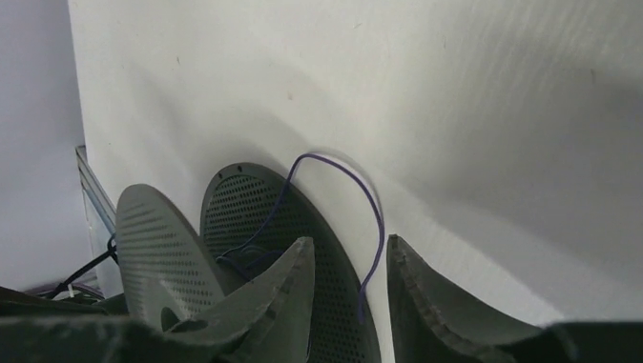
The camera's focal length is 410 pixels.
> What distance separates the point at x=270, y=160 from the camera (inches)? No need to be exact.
10 inches or so.
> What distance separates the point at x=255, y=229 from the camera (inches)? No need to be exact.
11 inches or so.
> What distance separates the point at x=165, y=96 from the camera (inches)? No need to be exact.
13 inches or so.
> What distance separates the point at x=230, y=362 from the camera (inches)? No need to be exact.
2 inches or so.
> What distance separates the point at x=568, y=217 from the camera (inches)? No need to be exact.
5 inches or so.
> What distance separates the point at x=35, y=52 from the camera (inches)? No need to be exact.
22 inches or so.
